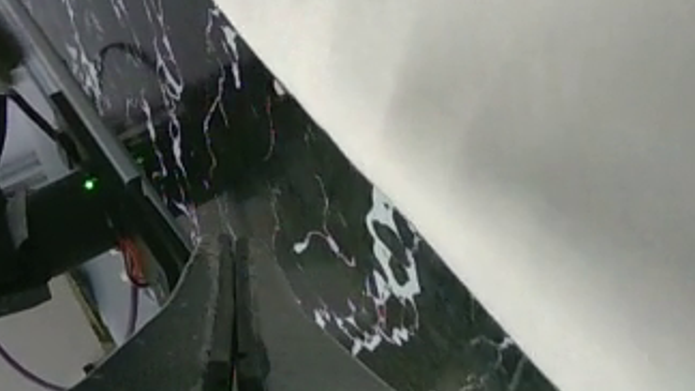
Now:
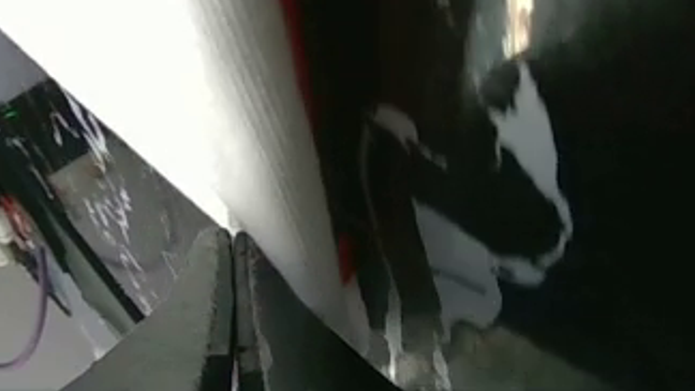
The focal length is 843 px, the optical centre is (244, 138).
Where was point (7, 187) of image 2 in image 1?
[129, 228]
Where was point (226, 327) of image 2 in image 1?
on the gripper
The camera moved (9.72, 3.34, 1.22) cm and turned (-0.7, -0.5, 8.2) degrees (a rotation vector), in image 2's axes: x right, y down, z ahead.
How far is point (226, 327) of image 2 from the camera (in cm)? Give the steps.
Match in image 1: it moves with the camera, so can't triangulate
Estimated depth: about 9.9 cm
